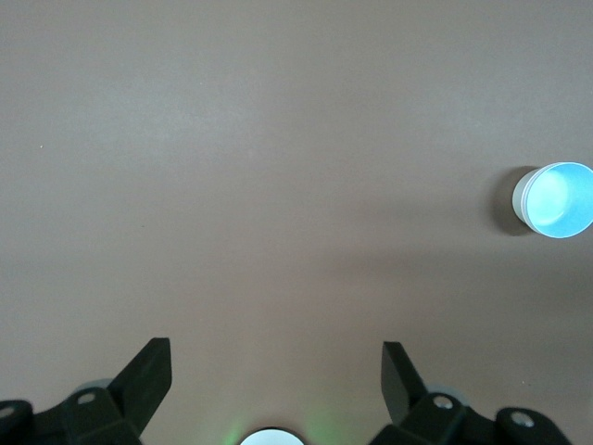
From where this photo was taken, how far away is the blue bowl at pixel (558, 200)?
23.0 inches

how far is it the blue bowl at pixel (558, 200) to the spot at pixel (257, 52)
21.5 inches

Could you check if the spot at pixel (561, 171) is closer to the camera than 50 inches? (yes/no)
yes

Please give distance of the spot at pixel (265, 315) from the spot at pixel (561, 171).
21.4 inches

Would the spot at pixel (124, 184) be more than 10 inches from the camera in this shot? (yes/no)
yes

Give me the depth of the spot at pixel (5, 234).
24.5 inches

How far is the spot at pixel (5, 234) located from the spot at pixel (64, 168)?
6.4 inches

